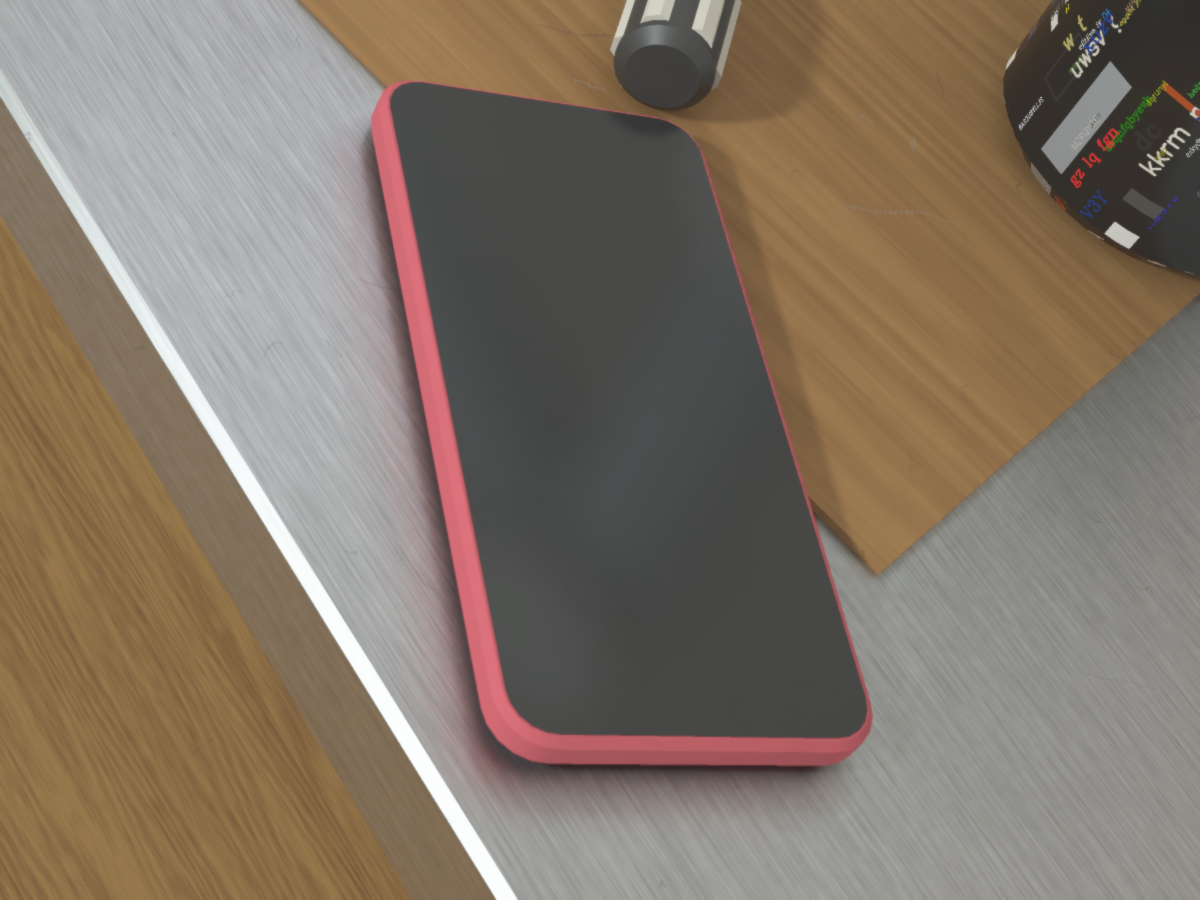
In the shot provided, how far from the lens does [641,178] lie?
45.3cm

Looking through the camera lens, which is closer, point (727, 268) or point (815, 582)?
point (815, 582)

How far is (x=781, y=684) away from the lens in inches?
15.15

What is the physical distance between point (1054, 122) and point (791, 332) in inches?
4.03

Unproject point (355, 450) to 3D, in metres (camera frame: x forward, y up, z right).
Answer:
(0.391, 0.000, -0.045)

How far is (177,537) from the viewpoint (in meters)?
1.48

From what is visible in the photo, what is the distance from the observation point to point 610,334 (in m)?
0.42

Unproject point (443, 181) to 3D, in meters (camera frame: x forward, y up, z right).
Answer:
(0.428, 0.054, -0.032)

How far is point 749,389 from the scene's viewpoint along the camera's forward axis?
42.7 centimetres

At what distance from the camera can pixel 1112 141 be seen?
1.636 feet

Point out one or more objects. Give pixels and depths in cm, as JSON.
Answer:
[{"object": "phone", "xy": [609, 441], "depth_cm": 40.4}]

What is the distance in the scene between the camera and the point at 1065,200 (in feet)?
1.68

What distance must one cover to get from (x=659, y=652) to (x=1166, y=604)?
135mm

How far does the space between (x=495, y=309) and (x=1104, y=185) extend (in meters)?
0.17

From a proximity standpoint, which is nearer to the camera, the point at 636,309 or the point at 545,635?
the point at 545,635

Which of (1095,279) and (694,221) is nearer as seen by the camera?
(694,221)

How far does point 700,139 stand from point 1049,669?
14.4 cm

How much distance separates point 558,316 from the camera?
0.42m
